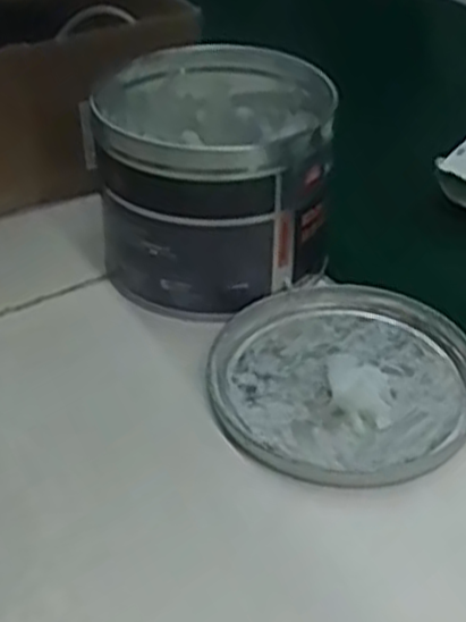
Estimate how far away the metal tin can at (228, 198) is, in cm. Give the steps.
Edges: (212, 44), (212, 318)
Real size: about 15.7 cm
Apparent size = 318 - 44 = 274 px
Focal length: about 880 px
Distance = focal length * real size / apparent size = 880 * 15.7 / 274 = 50.4 cm
